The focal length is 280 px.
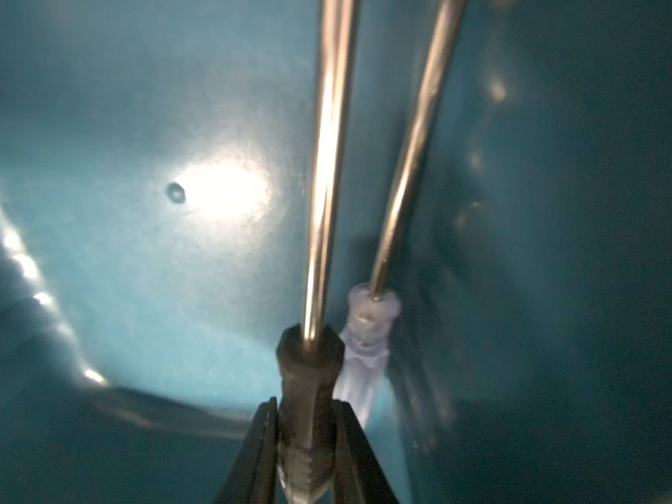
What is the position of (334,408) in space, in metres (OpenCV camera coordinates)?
(-0.001, 0.042, 0.081)

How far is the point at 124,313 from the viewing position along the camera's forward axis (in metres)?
0.099

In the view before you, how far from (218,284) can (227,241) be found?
17 millimetres

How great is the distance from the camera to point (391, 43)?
0.196 feet

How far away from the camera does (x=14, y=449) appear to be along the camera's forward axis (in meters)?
0.093

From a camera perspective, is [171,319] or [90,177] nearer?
[90,177]

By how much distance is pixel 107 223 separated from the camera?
3.27 inches

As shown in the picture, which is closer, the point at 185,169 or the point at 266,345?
the point at 185,169

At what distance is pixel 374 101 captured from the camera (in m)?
0.065

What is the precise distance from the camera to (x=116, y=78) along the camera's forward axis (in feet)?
0.219

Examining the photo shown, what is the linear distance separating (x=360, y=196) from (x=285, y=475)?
2.59 inches

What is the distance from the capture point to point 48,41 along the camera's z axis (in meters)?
0.063

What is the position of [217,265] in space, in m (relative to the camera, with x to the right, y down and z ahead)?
(-0.040, 0.004, 0.091)

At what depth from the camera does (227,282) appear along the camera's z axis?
95 millimetres

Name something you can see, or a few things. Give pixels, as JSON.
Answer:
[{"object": "black-handled screwdriver", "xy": [308, 363]}, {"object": "clear-handled screwdriver", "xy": [368, 339]}]

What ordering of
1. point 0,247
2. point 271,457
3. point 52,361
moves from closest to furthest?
point 271,457 < point 0,247 < point 52,361

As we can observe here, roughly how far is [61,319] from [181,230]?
2.71 inches

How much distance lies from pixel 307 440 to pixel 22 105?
0.369 feet
